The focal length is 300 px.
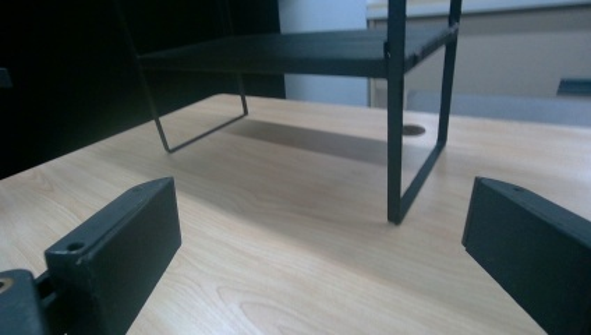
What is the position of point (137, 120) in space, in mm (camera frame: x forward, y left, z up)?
(978, 511, 151)

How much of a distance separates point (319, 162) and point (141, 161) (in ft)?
1.098

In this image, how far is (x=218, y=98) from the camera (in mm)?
911

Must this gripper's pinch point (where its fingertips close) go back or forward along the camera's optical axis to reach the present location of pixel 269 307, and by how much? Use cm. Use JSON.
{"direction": "forward", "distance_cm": 14.5}

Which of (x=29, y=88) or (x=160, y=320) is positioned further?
(x=29, y=88)

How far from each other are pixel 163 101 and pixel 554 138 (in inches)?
39.94

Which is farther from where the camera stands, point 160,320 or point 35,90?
point 35,90

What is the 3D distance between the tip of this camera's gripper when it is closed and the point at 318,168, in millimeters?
352

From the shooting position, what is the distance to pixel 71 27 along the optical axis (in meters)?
0.803

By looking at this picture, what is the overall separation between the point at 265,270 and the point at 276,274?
13 mm

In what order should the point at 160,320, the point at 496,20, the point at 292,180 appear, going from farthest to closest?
the point at 496,20 → the point at 292,180 → the point at 160,320

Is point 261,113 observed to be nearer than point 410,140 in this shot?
No

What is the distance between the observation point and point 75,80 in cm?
83.1

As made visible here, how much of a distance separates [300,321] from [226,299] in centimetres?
7.1

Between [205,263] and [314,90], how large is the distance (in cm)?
187.4

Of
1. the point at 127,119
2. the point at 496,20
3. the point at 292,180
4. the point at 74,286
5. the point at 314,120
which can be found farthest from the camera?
the point at 496,20

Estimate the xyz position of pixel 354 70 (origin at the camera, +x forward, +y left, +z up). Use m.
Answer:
(0.296, -0.058, 0.095)

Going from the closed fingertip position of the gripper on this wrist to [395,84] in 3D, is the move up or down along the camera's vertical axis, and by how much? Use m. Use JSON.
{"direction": "up", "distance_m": 0.084}

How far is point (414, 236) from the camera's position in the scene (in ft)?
1.024

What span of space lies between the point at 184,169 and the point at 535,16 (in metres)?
1.489

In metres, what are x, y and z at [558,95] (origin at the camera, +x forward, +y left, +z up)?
(1.285, -1.123, 0.306)

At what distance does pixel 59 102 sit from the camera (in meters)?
0.812

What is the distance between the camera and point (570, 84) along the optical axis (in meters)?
1.244

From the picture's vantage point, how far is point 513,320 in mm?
222

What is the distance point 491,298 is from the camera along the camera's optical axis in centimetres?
24.0

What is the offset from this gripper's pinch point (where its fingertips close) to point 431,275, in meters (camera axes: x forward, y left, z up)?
(0.155, -0.112, -0.089)

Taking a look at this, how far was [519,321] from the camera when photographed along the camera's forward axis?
0.723 ft
